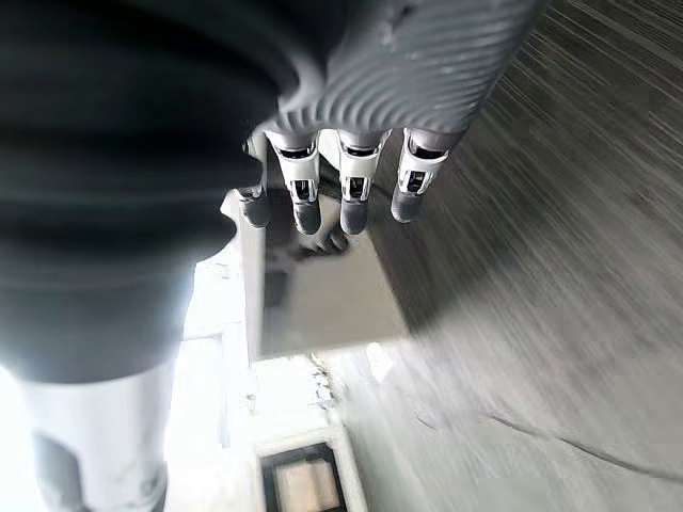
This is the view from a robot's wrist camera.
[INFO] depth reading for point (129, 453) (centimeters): 6.3
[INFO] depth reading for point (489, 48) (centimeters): 7.8
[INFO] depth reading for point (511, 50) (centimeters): 9.6
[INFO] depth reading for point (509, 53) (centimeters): 9.8
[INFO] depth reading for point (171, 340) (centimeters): 6.4
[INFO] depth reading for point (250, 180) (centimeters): 8.0
